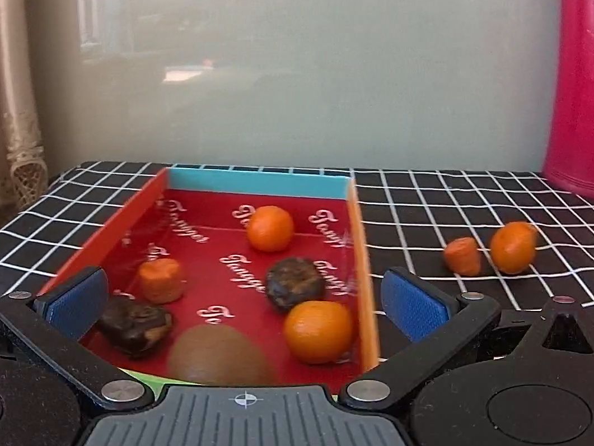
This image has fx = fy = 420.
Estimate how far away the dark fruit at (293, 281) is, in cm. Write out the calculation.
Physical span ~ 3.7 cm
Edge pixels: (266, 292), (320, 272)
Apparent span = sqrt((320 - 266)**2 + (292 - 272)**2) = 58 px
Depth = focal length * physical span / apparent span = 420 * 3.7 / 58 = 26.8 cm
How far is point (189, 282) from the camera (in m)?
0.292
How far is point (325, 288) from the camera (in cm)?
26.4
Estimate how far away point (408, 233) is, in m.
0.357
